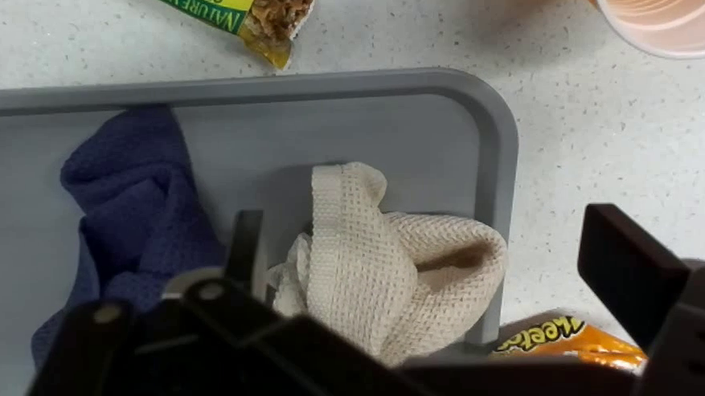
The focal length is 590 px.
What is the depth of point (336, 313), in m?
0.365
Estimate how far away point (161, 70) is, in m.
0.359
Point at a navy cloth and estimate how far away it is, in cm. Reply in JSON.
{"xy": [149, 240], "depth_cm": 35.2}
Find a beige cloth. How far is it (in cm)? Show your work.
Position in the image: (395, 274)
Opposite edges: (313, 234), (480, 316)
Size in pixels = √((480 − 313)² + (316 − 234)²) = 186 px
Physical size ≈ 12.0 cm
Distance = focal length × physical size / size in pixels = 590 × 12.0 / 186 = 38.1 cm
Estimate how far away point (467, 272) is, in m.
0.396
